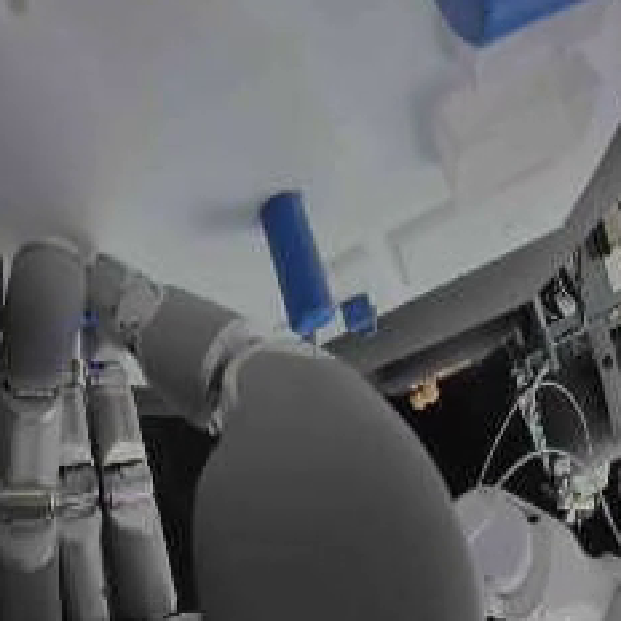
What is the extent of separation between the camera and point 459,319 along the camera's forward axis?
1.934 feet

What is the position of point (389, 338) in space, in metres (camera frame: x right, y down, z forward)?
(0.113, 0.029, 0.526)

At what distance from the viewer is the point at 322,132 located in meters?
0.127

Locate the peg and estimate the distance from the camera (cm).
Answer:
(301, 260), 11.9 cm

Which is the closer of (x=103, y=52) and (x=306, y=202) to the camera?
(x=103, y=52)

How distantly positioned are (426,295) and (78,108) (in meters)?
0.365

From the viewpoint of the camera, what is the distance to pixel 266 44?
90 mm

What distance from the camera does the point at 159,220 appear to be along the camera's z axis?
126 mm

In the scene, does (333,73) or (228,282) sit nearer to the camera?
(333,73)

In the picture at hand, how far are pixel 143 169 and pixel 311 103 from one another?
56 millimetres

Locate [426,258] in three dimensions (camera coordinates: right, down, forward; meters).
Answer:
(0.083, -0.031, 0.261)

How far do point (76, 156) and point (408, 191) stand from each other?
0.149 m

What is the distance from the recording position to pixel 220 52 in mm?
86

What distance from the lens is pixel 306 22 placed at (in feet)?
0.294

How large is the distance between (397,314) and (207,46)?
36.1cm

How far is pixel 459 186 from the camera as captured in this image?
19.1 centimetres

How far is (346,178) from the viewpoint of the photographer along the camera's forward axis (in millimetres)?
155

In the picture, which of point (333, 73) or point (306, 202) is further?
point (306, 202)
